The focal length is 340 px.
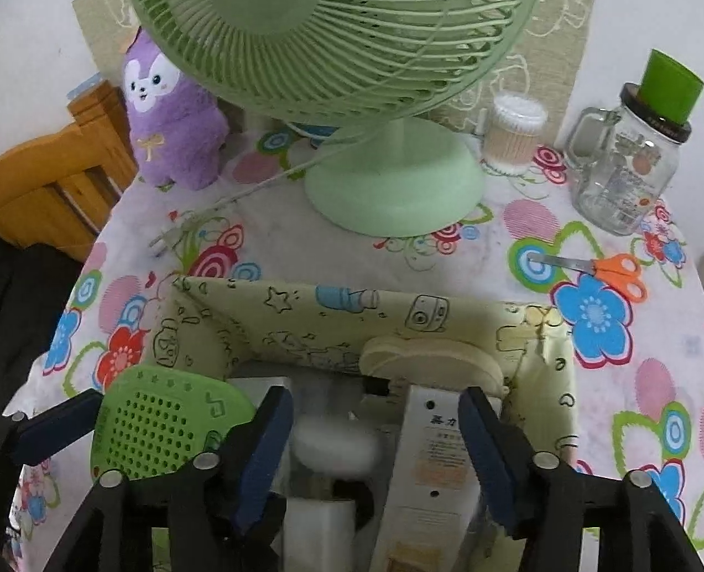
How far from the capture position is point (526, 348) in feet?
0.457

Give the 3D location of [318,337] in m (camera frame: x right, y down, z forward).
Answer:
(-0.017, 0.025, 0.166)

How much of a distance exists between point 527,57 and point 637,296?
0.870ft

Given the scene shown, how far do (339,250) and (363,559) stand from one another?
0.753 feet

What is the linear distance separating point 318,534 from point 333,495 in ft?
0.131

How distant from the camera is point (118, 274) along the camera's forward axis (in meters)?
0.301

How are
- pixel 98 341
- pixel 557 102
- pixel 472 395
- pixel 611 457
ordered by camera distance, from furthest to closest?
pixel 557 102, pixel 98 341, pixel 611 457, pixel 472 395

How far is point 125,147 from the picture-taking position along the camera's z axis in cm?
37.1

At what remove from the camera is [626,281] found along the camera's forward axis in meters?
0.237

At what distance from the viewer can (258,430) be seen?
0.290ft

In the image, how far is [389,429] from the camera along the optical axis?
186 mm

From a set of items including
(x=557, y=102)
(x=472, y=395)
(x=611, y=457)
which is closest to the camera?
(x=472, y=395)

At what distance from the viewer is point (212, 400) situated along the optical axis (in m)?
0.113

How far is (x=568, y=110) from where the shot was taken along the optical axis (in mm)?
300

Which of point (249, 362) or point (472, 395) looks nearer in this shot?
point (472, 395)

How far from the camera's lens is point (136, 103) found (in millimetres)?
270

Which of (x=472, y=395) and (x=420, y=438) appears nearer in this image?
(x=472, y=395)

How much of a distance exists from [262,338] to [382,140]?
198 mm

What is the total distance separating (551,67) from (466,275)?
10.27 inches

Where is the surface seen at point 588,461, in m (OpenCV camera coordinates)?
(0.162, 0.119, 0.169)

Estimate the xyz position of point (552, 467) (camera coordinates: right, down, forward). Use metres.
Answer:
(0.048, 0.044, 0.064)

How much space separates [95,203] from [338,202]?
0.504m

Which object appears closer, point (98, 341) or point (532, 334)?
point (532, 334)
